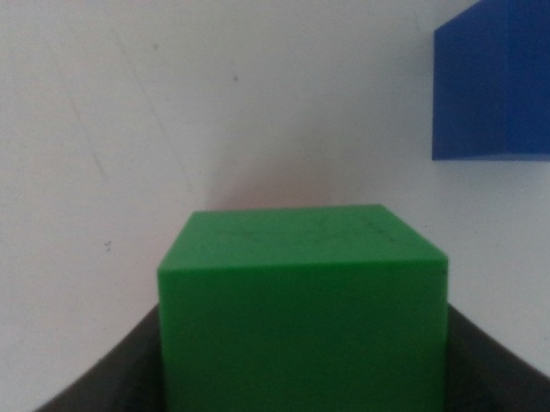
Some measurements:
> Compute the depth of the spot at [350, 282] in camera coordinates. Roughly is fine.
The depth is 10 centimeters.
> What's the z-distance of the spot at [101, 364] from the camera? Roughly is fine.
Its depth is about 9 centimeters.
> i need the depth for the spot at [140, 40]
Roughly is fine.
About 18 centimeters.
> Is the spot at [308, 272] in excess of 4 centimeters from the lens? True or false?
True
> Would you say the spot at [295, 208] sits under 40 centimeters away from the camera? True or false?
True
